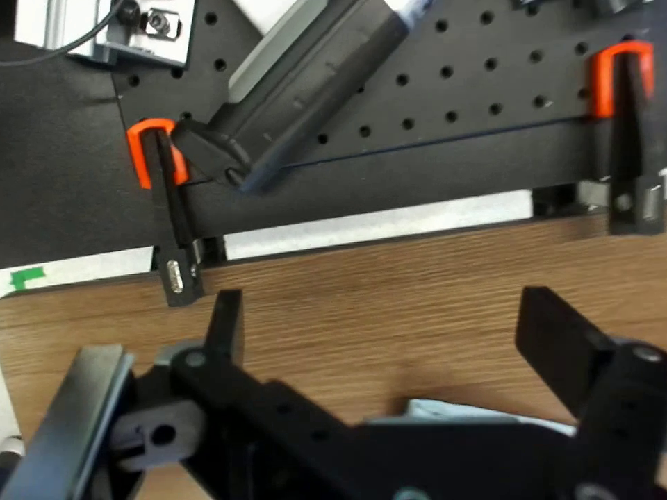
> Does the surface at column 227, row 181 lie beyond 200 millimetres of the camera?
Yes.
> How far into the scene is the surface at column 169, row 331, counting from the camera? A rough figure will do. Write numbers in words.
Three hundred thirty-two millimetres.
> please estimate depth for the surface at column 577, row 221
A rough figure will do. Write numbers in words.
Three hundred twenty-nine millimetres.
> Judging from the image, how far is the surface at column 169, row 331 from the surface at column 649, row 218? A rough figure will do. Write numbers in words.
Two hundred eighty-seven millimetres.
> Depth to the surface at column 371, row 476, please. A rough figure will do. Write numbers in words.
Seventy-four millimetres.
